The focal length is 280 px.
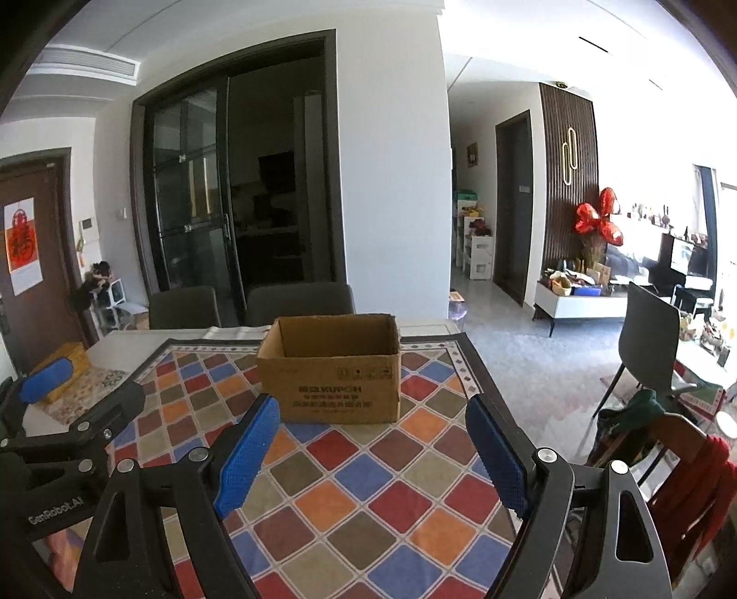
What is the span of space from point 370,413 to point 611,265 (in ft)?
9.58

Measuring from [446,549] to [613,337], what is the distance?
2.83m

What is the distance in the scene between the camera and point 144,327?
1585mm

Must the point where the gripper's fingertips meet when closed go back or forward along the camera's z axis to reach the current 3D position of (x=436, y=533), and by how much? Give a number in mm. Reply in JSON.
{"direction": "forward", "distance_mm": 152}

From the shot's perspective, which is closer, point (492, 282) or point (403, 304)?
point (403, 304)

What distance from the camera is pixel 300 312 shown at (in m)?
0.90

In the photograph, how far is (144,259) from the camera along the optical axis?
154.1 centimetres

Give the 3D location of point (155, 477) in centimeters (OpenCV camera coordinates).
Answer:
(-7.1, 5.2, 6.1)

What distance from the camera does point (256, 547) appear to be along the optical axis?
25.7 cm

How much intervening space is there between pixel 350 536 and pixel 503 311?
2778 mm

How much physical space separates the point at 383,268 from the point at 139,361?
1.27 metres

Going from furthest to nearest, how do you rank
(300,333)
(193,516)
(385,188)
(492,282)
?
1. (492,282)
2. (385,188)
3. (300,333)
4. (193,516)

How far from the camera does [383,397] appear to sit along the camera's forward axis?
1.478 feet

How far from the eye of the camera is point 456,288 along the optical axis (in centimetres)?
332.7

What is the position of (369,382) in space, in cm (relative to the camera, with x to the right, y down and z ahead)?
(-0.5, 10.1, 43.6)

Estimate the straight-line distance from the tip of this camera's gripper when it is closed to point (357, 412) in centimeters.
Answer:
36.2

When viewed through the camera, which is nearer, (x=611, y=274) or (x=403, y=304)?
(x=403, y=304)

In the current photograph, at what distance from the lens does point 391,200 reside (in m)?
1.42

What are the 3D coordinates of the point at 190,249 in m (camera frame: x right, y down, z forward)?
(-1.273, -0.471, 1.648)

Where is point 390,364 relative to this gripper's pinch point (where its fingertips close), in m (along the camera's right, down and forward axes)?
(0.025, 0.034, 0.292)

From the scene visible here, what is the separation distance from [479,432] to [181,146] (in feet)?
7.14

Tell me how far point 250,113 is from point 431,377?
1.99 meters

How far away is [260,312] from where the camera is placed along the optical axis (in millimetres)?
895

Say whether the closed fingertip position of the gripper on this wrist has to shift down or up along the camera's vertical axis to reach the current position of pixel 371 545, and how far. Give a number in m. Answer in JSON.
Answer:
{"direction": "down", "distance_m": 0.250}

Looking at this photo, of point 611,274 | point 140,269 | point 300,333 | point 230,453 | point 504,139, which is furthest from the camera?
point 504,139

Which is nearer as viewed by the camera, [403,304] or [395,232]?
[395,232]

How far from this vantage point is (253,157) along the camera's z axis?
1.62 metres
